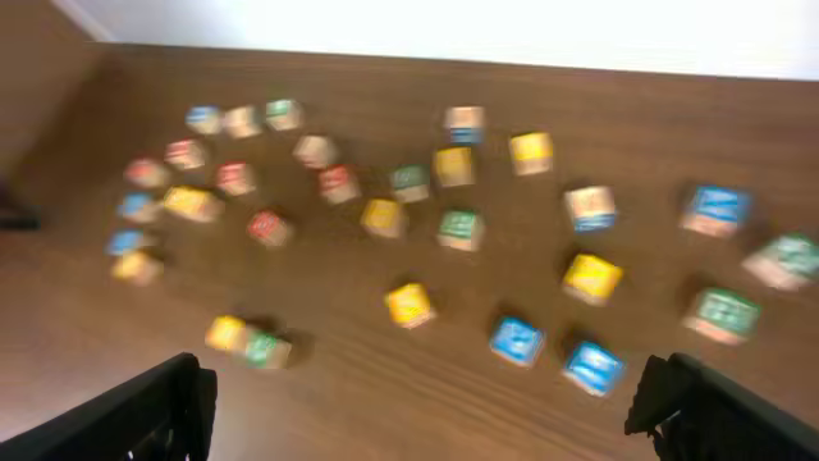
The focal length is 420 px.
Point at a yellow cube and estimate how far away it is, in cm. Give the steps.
Location: (407, 301)
Edges: (401, 286), (417, 324)
Size in pixels = sqrt((417 - 401)**2 + (324 - 286)**2) = 41 px
Actual size ~ 4.1 cm
Depth = focal length * actual size / size in pixels = 420 * 4.1 / 41 = 42.0 cm
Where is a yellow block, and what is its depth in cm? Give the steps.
Location: (225, 331)
Edges: (221, 350), (229, 316)
Size in pixels = sqrt((229 - 221)**2 + (350 - 316)**2) = 35 px
Actual size ~ 3.6 cm
Depth = focal length * actual size / size in pixels = 420 * 3.6 / 35 = 43.2 cm
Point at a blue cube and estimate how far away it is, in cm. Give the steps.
Location: (516, 345)
Edges: (508, 360), (526, 324)
Size in pixels = sqrt((526 - 508)**2 + (360 - 324)**2) = 40 px
Actual size ~ 3.5 cm
Depth = focal length * actual size / size in pixels = 420 * 3.5 / 40 = 36.8 cm
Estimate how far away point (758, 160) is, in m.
0.41
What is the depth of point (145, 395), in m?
0.07
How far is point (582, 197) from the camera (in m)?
0.41
